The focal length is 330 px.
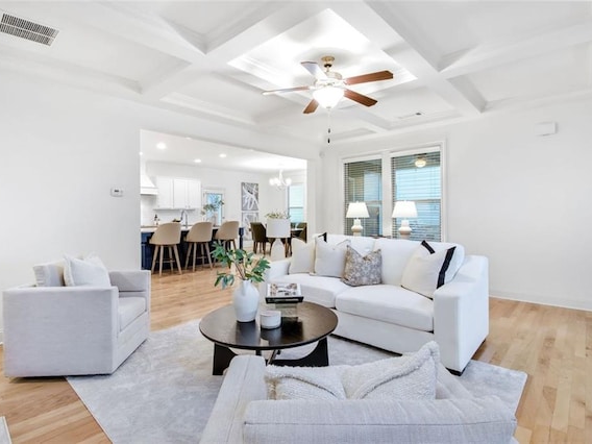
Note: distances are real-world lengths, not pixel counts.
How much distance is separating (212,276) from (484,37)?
5.22 m

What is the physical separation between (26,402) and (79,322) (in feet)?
1.71

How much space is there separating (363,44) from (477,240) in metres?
3.37

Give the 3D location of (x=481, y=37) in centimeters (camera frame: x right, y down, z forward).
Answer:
(153, -153, 269)

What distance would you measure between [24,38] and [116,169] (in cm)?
145

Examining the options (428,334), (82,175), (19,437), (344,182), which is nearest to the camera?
(19,437)

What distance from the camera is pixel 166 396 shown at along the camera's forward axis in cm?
212

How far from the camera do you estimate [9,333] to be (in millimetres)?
2285

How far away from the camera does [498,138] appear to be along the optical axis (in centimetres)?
454

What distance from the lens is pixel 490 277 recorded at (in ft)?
15.2

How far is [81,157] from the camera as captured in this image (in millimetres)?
3615

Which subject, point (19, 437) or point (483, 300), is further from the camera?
point (483, 300)

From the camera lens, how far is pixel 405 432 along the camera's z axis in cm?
66

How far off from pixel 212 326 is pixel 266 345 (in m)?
0.49

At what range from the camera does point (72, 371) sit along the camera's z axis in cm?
234

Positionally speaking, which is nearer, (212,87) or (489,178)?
(212,87)

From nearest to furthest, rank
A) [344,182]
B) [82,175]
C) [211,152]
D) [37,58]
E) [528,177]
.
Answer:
[37,58]
[82,175]
[528,177]
[344,182]
[211,152]

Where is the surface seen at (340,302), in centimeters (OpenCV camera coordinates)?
(40, 73, 297)

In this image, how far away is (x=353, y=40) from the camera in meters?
2.76

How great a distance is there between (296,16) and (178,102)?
8.07 feet

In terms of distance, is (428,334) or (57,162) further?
(57,162)

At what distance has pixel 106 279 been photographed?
2668 mm

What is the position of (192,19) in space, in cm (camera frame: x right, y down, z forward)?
(-77, -151, 246)
